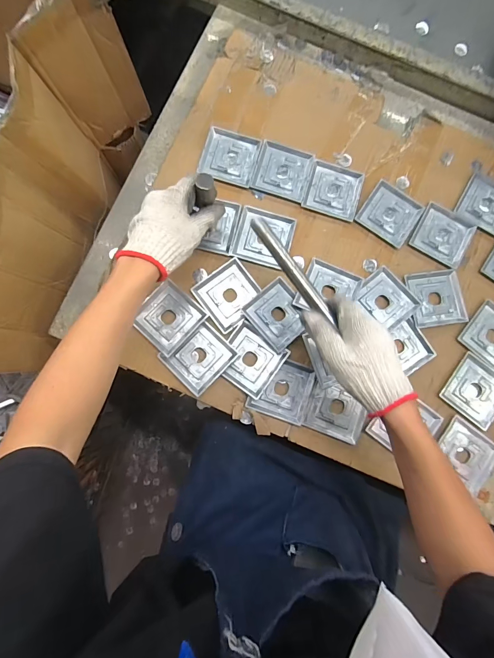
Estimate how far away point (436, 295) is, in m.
0.538
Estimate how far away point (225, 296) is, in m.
0.521
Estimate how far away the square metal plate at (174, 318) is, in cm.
51.3
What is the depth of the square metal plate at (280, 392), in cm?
50.9
